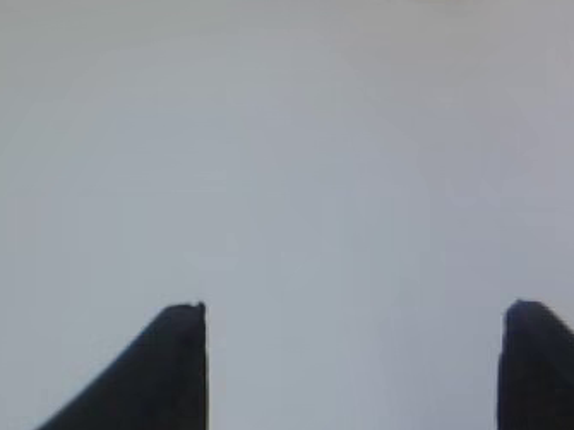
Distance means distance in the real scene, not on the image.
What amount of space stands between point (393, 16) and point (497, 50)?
61mm

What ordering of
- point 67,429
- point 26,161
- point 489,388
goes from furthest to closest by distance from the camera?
point 26,161 > point 489,388 > point 67,429

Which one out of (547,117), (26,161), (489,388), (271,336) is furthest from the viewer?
(26,161)

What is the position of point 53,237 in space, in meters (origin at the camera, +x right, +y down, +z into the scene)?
(-0.108, 0.010, 0.405)

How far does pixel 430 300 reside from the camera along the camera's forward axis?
0.359 metres

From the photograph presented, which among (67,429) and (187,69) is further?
(187,69)

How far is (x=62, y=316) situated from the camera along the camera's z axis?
382 millimetres

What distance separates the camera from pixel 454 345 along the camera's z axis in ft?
1.139

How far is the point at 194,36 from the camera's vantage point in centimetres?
46.3

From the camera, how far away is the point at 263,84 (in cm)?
43.7

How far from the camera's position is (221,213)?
39.8 cm

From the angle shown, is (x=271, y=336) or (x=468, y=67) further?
(x=468, y=67)

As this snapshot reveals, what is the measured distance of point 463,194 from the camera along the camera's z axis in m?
0.384

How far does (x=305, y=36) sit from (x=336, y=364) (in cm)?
18.7

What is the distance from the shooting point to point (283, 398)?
0.347m

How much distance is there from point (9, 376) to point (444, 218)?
19.8cm

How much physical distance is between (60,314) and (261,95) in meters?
0.144

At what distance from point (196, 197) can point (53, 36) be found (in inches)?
5.78

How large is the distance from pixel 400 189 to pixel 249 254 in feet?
0.248

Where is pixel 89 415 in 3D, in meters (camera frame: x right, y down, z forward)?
(-0.020, 0.020, 0.090)

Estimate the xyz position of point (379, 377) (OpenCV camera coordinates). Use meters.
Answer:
(0.037, 0.065, 0.345)

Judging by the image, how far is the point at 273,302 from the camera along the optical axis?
1.213ft

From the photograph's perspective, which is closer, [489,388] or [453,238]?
[489,388]
